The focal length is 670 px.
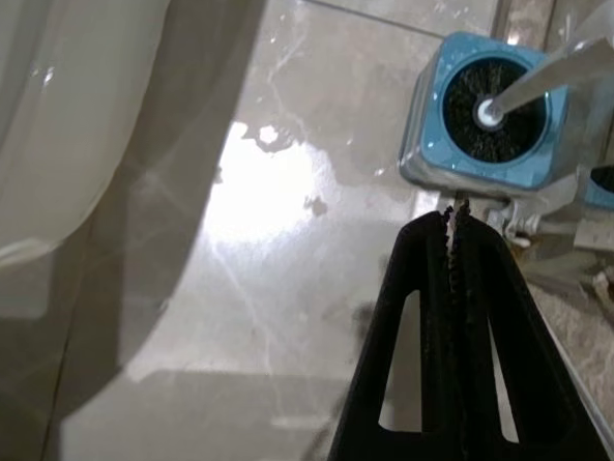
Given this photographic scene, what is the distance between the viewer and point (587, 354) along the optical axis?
633 millimetres

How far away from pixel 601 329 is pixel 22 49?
0.559 meters

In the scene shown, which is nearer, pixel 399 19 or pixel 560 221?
pixel 560 221

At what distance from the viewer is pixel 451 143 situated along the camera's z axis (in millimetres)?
497

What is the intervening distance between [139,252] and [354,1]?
12.70 inches

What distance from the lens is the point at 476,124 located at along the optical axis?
49.7 centimetres

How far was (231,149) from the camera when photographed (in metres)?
0.665

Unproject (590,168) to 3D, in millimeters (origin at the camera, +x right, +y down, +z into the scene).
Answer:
(190, -42, 430)

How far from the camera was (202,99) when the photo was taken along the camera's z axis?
0.664 metres

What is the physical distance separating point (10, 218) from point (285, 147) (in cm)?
25.7

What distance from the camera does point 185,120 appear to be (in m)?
0.665

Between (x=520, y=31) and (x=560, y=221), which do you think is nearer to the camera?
(x=560, y=221)

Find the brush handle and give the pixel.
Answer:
(596, 49)

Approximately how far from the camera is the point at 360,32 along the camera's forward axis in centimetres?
66.4

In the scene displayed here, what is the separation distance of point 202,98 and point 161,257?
15.9 centimetres

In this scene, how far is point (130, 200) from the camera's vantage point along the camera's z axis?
665 millimetres

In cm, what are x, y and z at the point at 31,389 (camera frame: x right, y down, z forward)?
(-26.5, 15.4, 66.6)
